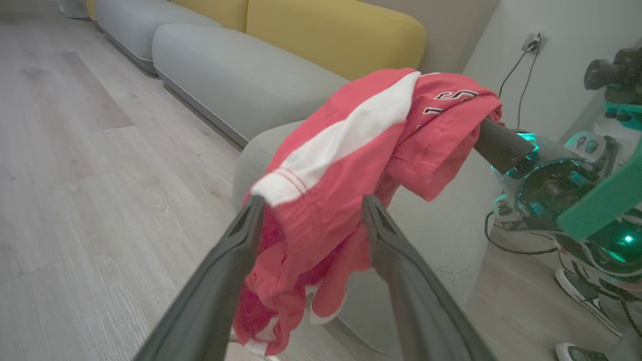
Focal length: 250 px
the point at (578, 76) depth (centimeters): 104
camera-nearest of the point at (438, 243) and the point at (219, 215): point at (438, 243)
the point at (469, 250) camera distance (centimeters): 44
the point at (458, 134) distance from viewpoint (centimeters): 14
